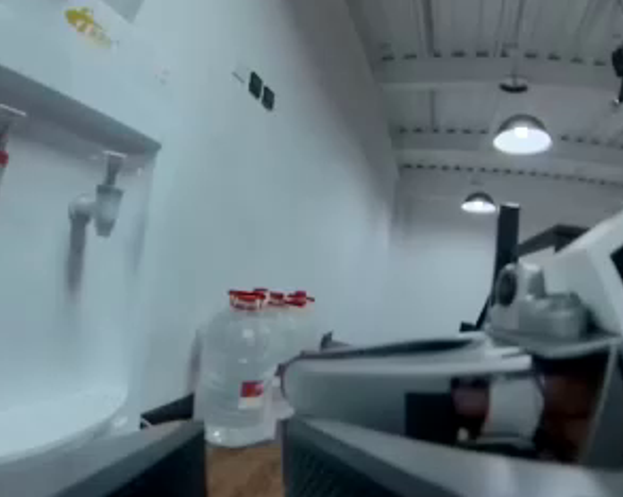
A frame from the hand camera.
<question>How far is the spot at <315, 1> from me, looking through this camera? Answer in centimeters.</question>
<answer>188.4 cm</answer>
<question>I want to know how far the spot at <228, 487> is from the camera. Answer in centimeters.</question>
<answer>70.0 cm</answer>
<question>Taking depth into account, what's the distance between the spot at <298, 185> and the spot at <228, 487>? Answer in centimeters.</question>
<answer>145.6 cm</answer>
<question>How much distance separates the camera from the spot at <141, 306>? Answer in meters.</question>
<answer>0.306 m</answer>
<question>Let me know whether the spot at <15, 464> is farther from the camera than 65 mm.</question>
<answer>Yes</answer>
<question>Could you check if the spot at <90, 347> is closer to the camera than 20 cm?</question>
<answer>No</answer>
